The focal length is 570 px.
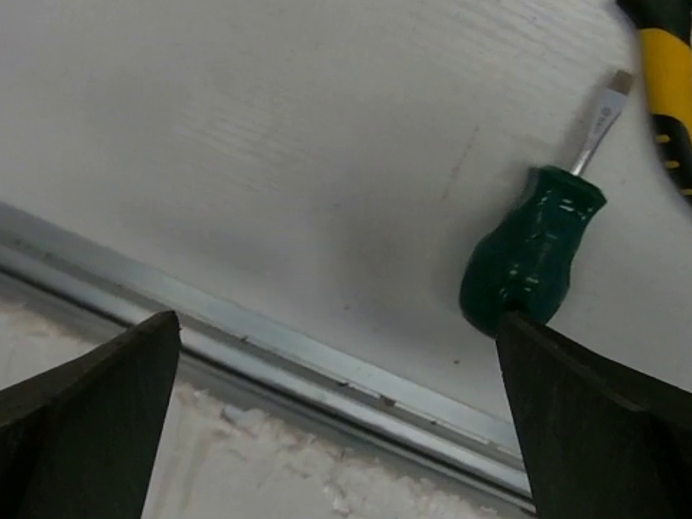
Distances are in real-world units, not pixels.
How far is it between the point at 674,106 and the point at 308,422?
18.0 cm

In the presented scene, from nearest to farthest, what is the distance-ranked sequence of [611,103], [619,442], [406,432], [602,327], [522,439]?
[619,442] < [522,439] < [611,103] < [602,327] < [406,432]

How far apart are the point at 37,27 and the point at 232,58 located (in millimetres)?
77

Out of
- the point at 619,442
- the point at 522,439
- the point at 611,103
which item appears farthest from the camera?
the point at 611,103

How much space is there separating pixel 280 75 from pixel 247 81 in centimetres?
1.3

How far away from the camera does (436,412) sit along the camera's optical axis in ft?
0.773

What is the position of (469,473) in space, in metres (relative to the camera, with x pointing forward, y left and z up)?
(0.244, -0.053, -0.092)

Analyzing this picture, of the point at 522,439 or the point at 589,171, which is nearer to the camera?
the point at 522,439

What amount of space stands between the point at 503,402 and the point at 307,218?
10.8 centimetres

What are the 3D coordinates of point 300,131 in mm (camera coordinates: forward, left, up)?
(207, 17, 47)

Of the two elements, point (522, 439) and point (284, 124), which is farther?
point (284, 124)

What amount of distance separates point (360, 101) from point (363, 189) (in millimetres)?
32

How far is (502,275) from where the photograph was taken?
18.2 cm

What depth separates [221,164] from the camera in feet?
0.703

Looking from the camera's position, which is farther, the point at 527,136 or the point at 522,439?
the point at 527,136

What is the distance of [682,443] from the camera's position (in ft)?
0.230

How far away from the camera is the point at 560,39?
0.185 meters

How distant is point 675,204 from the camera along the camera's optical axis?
0.644ft

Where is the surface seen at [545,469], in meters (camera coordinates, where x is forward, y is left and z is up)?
(0.117, -0.041, -0.043)

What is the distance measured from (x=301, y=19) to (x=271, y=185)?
0.061 metres

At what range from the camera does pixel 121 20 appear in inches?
8.00

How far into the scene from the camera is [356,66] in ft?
0.646

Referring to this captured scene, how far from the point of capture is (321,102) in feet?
0.664
